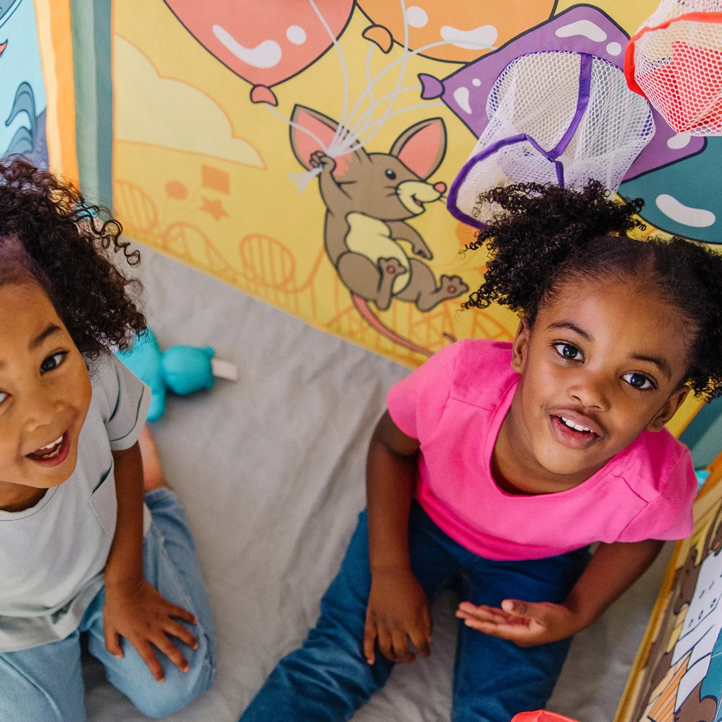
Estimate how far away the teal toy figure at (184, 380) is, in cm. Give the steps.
Edges: (146, 417), (237, 371)
Actual span ≈ 13.7 cm
Apparent span = sqrt((237 - 146)^2 + (417 - 371)^2) = 102 px
Focal length ≈ 880 px
Distance = focal length * actual span / apparent span = 880 * 13.7 / 102 = 118.2 cm
